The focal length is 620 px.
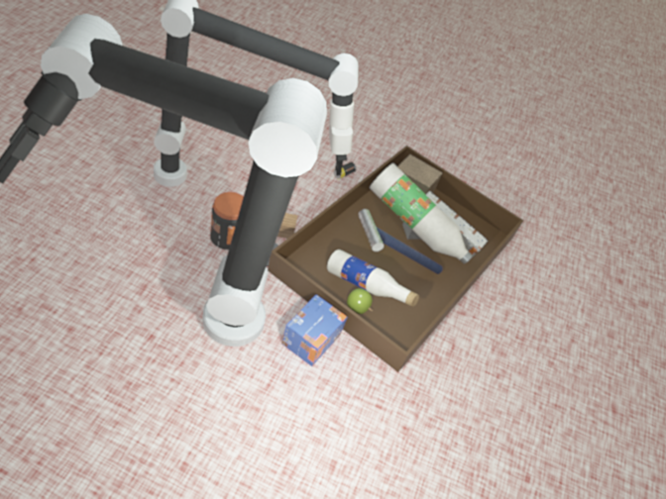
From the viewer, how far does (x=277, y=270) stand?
1498mm

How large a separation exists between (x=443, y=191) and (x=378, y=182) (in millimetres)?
320

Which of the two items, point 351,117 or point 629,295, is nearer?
point 351,117

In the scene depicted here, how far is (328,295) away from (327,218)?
282 mm

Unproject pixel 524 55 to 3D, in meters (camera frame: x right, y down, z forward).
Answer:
(0.755, -0.763, 2.465)

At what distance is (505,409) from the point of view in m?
1.408

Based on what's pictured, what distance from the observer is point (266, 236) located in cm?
113.6

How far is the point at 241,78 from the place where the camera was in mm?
2012

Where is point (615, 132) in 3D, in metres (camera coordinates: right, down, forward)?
(1.008, -0.418, 2.236)

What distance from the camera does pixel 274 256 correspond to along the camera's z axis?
4.844 feet

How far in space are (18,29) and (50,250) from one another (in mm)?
929

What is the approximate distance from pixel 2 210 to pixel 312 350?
828 millimetres

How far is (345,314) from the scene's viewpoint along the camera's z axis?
1420 mm

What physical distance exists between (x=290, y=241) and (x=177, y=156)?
1.241ft

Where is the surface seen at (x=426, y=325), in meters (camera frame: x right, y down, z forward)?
(0.227, 0.184, 1.513)

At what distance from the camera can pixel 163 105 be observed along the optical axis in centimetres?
105.2

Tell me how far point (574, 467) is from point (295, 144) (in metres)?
0.944

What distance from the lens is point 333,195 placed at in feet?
5.727

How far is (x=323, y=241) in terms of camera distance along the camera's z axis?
162.4cm
